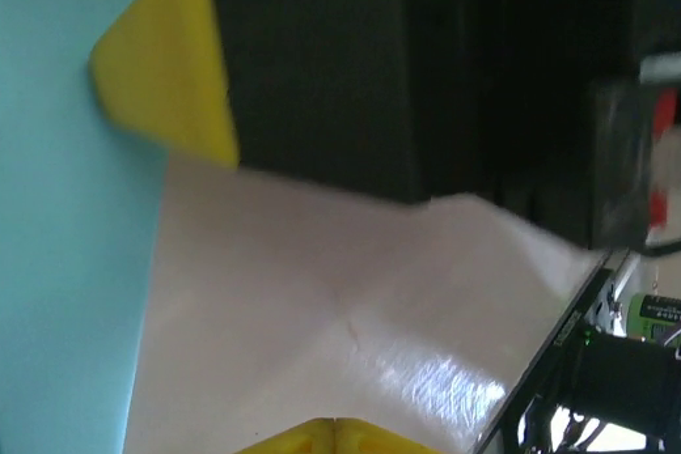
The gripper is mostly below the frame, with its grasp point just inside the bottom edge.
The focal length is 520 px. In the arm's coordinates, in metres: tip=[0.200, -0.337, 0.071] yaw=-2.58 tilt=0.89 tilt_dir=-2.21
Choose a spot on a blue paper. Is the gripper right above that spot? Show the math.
Blue paper: at (33, 202)
Where the gripper would land: (164, 369)
Offset right in the picture ≈ -0.027 m
Offset up in the picture ≈ 0.044 m
Picture right, in the arm's axes = (cos(yaw), sin(yaw)) = (cos(-2.58), sin(-2.58)) = (-0.846, -0.533)
Picture up, in the arm's axes = (-sin(yaw), cos(yaw)) = (0.533, -0.846)
Move = offset right × picture right + offset up × picture up = -0.027 × (-0.846, -0.533) + 0.044 × (0.533, -0.846) = (0.046, -0.023) m
New position = tip + move = (0.200, -0.337) + (0.046, -0.023) = (0.246, -0.360) m
Distance to move = √(0.046² + (-0.023)²) = 0.051 m
Lined up (within 0.02 m)? 0.051 ≥ 0.02, so no
